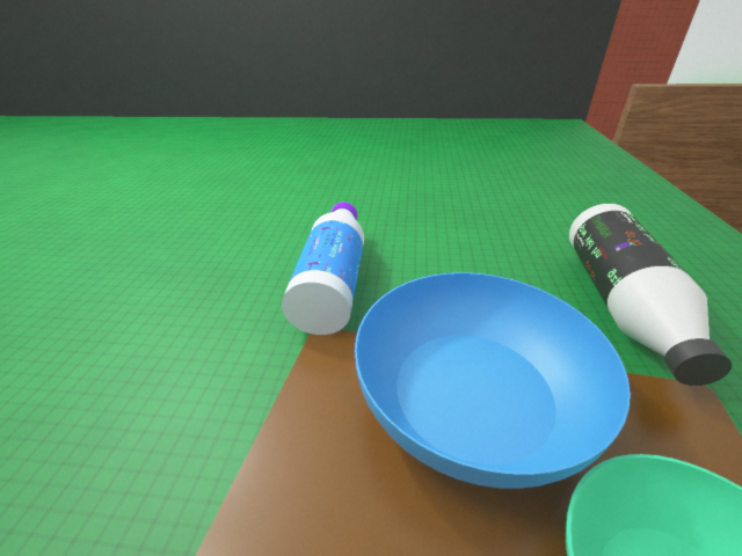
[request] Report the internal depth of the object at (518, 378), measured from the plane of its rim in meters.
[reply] 0.042 meters.
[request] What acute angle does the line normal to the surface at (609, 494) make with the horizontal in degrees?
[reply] 37 deg.
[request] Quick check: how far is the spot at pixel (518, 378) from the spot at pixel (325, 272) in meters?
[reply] 0.158 meters.
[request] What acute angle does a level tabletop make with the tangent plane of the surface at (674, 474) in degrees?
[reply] 69 deg.
